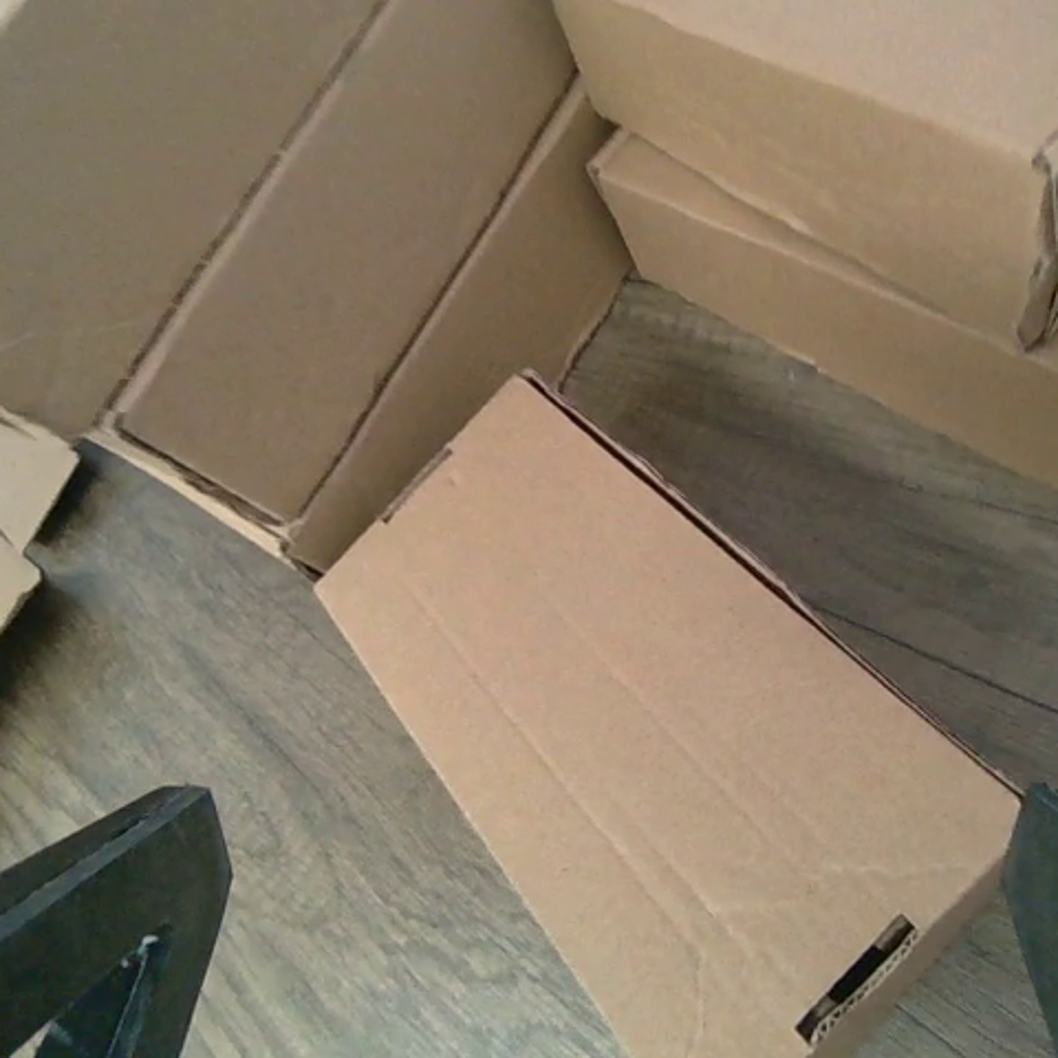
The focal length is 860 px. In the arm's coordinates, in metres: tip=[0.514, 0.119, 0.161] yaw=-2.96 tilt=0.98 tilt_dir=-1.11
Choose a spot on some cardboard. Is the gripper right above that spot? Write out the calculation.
Cardboard: pixel (717, 810)
Spot straight below the gripper: (792, 902)
Gap right in the image ~ -0.014 m
Gap up in the image ~ 0.019 m
Image right, in the arm's axes = (cos(yaw), sin(yaw)) = (cos(-2.96), sin(-2.96)) = (-0.984, -0.181)
Image up, in the arm's axes = (-sin(yaw), cos(yaw)) = (0.181, -0.984)
Move = gap right * image right + gap up * image up = -0.014 * (-0.984, -0.181) + 0.019 * (0.181, -0.984) = (0.017, -0.016) m
Target = tip + move = (0.514, 0.119) + (0.017, -0.016) = (0.531, 0.103) m
Distance to move = sqrt(0.017**2 + (-0.016)**2) = 0.023 m
Lined up (within 0.02 m)? 0.023 >= 0.02, so no
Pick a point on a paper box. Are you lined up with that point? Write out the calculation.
Paper box: pixel (84, 142)
Spot straight below the gripper: (792, 902)
Gap right in the image ~ -0.119 m
Gap up in the image ~ 0.152 m
Image right, in the arm's axes = (cos(yaw), sin(yaw)) = (cos(-2.96), sin(-2.96)) = (-0.984, -0.181)
Image up, in the arm's axes = (-sin(yaw), cos(yaw)) = (0.181, -0.984)
Move = gap right * image right + gap up * image up = -0.119 * (-0.984, -0.181) + 0.152 * (0.181, -0.984) = (0.145, -0.128) m
Target = tip + move = (0.514, 0.119) + (0.145, -0.128) = (0.659, -0.009) m
Distance to move = sqrt(0.145**2 + (-0.128)**2) = 0.193 m
Lined up (within 0.02 m)? 0.193 >= 0.02, so no
